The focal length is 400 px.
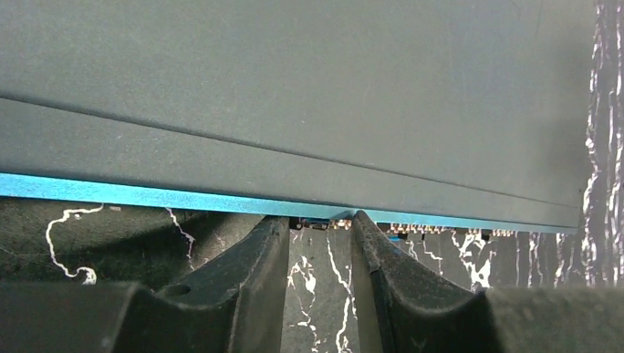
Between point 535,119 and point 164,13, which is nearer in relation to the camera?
point 164,13

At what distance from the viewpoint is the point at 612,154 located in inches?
20.09

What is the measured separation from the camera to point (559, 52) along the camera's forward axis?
0.27m

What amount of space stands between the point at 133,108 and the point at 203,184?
0.088 feet

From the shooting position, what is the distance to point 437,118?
0.18 m

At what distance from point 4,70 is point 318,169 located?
8.8 centimetres

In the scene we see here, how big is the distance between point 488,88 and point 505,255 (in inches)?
6.91

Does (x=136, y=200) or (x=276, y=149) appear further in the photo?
(x=276, y=149)

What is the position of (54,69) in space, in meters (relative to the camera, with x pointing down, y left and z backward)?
(-0.024, 0.057, -0.088)

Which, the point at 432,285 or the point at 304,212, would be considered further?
the point at 304,212

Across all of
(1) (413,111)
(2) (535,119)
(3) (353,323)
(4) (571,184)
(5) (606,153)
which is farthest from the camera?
(5) (606,153)

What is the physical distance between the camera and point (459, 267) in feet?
0.91

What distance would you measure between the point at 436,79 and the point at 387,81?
34 millimetres

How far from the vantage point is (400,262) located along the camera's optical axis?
0.09 m

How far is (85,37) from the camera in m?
0.09

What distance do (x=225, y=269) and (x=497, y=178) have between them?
182mm

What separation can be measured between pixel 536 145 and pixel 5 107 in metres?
0.27

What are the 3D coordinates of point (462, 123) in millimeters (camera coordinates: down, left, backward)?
(-26, -76, -194)

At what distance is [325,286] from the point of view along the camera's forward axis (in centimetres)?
19.9

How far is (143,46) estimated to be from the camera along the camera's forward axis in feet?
0.33

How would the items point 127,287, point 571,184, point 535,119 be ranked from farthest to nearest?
point 571,184 > point 535,119 > point 127,287

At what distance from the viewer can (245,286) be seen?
0.08 meters

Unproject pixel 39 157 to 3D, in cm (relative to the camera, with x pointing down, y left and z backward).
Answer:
(-0.4, 5.9, -8.7)
